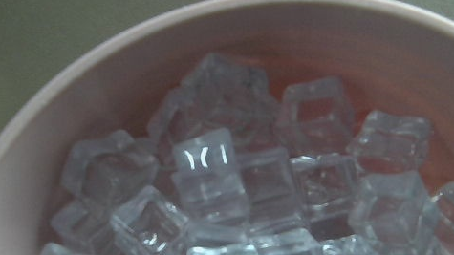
Side to side, the width of the ice at (390, 142) is about 0.027 m.
The pink bowl has a depth from the camera of 0.132 m.
